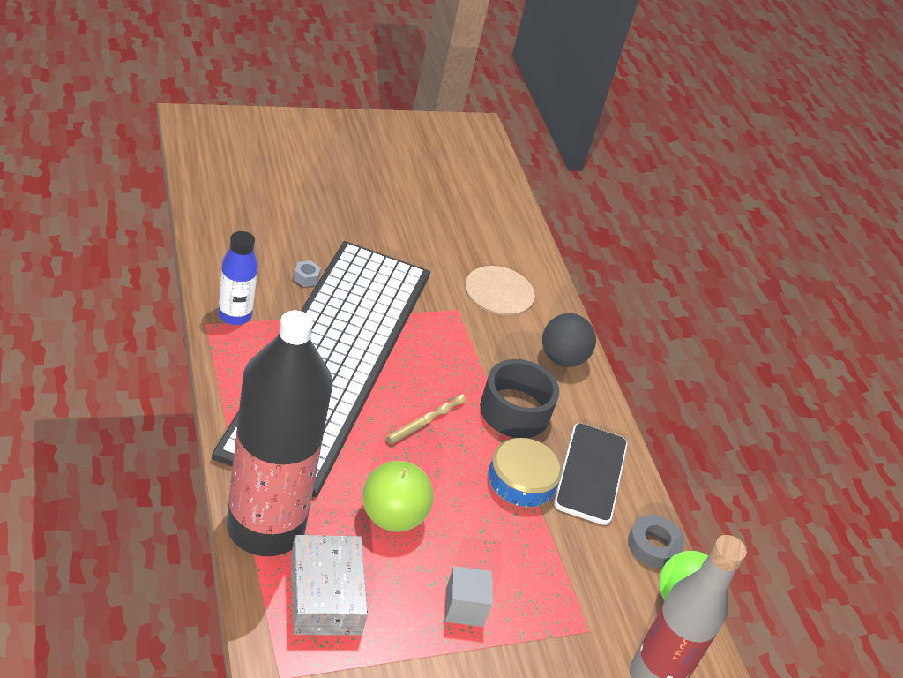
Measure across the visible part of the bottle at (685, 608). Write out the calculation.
True span ≈ 5.8 cm
Edges: (667, 598), (720, 628)
Span in the image = √((720 - 667)² + (628 - 598)²) = 61 px
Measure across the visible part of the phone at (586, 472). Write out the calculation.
True span ≈ 7.0 cm
Edges: (564, 466), (619, 481)
Span in the image = √((619 - 564)² + (481 - 466)²) = 57 px
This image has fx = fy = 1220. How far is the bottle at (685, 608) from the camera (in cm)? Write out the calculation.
Depth = focal length × true span / span in the image = 1220 × 5.8 / 61 = 116.0 cm
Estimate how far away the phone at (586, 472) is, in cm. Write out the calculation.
Depth = focal length × true span / span in the image = 1220 × 7.0 / 57 = 149.8 cm
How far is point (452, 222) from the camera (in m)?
1.82
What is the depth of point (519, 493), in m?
1.43
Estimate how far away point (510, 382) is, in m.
1.58
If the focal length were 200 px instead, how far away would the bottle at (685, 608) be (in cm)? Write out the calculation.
Depth = focal length × true span / span in the image = 200 × 5.8 / 61 = 19.0 cm
